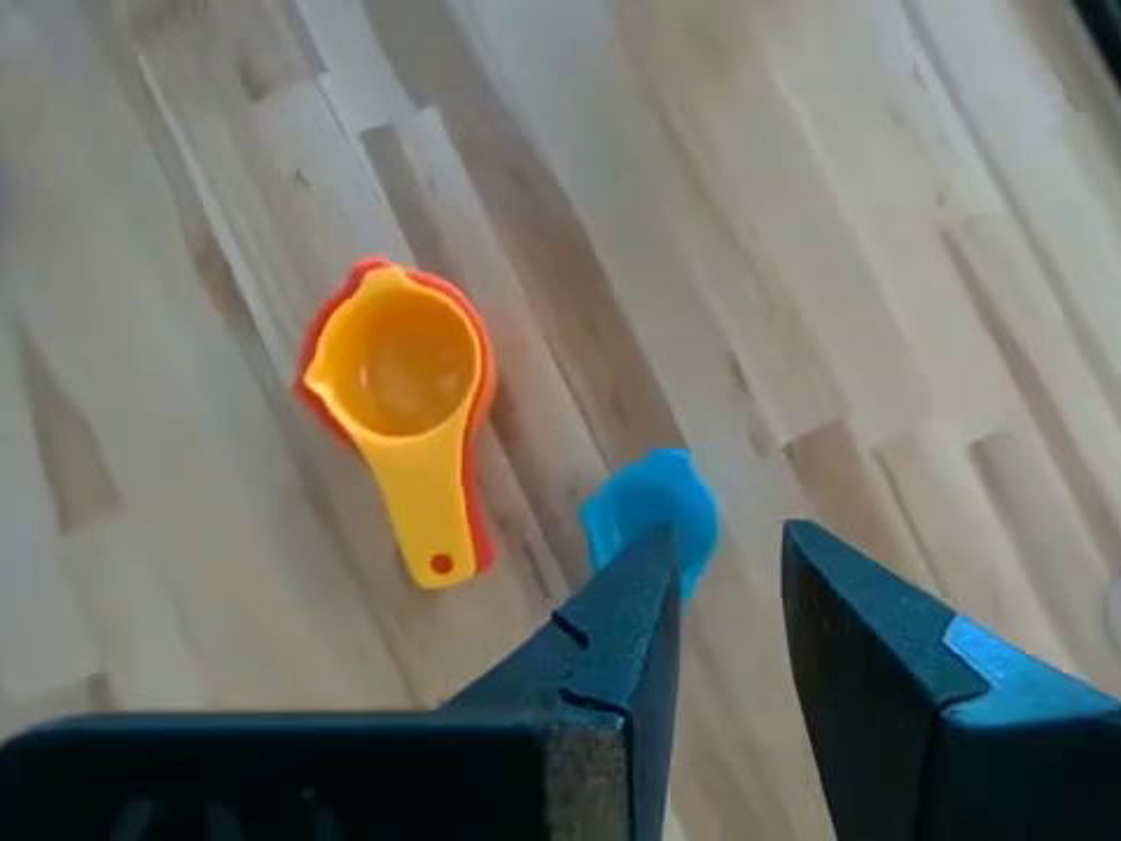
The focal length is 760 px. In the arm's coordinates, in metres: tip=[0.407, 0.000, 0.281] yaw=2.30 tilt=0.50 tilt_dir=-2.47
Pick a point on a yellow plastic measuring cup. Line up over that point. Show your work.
Yellow plastic measuring cup: at (400, 360)
Where the gripper would land: (673, 535)
Offset right in the image ≈ -0.134 m
Offset up in the image ≈ 0.085 m
Image right, in the arm's axes = (cos(yaw), sin(yaw)) = (cos(2.30), sin(2.30)) = (-0.666, 0.746)
Image up, in the arm's axes = (-sin(yaw), cos(yaw)) = (-0.746, -0.666)
Move = offset right × image right + offset up × image up = -0.134 × (-0.666, 0.746) + 0.085 × (-0.746, -0.666) = (0.026, -0.157) m
New position = tip + move = (0.407, 0.000) + (0.026, -0.157) = (0.433, -0.157) m
Distance to move = √(0.026² + (-0.157)²) = 0.159 m
Already lined up (within 0.02 m)? 0.159 ≥ 0.02, so no
